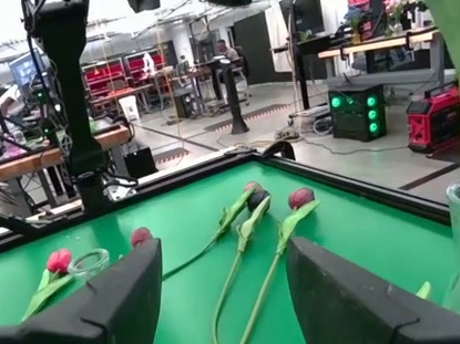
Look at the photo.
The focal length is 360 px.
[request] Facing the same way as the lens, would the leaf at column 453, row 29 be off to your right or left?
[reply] right
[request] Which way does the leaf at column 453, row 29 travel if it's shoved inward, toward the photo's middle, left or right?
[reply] left
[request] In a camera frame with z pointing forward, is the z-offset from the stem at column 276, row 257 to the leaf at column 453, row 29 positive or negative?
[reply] negative
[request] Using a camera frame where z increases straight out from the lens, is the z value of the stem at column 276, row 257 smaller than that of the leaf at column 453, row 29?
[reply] no
